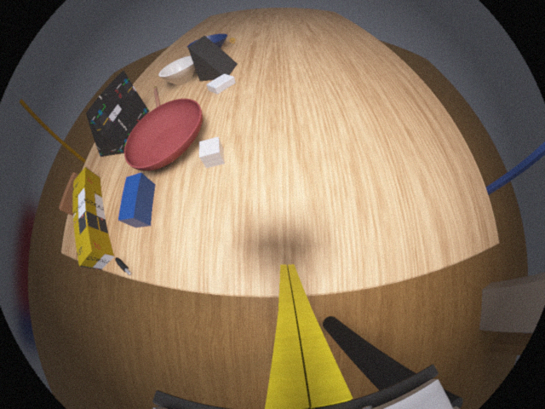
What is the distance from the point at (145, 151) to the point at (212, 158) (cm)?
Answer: 13.4 cm.
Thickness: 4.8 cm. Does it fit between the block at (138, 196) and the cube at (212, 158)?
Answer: Yes.
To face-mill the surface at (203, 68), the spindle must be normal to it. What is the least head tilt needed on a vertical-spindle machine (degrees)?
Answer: 90°.
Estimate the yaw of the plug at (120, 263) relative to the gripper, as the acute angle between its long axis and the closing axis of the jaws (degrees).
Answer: 26°.
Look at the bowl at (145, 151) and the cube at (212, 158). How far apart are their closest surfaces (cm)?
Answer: 1.1 cm.
